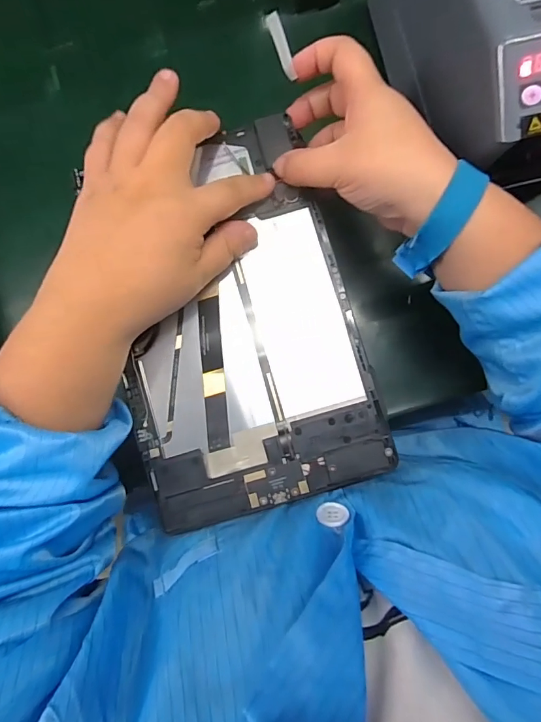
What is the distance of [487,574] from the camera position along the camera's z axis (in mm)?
198

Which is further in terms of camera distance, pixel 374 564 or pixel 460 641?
pixel 374 564

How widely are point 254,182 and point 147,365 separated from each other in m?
0.13

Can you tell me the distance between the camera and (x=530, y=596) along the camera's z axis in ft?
0.59

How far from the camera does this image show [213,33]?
37.8 centimetres

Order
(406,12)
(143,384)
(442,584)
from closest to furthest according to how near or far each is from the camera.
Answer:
(442,584) < (143,384) < (406,12)

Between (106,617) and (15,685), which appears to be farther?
(106,617)

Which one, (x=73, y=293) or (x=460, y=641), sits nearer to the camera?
(x=460, y=641)

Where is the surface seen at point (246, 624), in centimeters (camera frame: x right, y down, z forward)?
(-1.1, 12.1, 20.0)

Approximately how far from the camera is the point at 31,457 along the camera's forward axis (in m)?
0.20

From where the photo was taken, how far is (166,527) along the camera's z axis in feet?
0.87

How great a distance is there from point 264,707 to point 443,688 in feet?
0.25

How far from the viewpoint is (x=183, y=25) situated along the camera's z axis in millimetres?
381

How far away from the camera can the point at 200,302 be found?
27.4 cm

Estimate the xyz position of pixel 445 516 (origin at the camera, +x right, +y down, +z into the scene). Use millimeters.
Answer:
(93, 83, 231)

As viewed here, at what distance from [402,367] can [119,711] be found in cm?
28.4

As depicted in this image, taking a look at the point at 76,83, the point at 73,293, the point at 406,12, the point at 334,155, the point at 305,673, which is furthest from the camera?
the point at 76,83

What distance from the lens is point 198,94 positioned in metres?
0.38

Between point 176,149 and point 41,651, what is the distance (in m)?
0.26

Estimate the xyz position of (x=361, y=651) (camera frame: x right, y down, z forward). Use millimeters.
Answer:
(39, 125, 187)

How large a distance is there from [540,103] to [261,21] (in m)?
0.26

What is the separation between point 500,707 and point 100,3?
0.55 meters

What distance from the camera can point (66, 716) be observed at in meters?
0.17
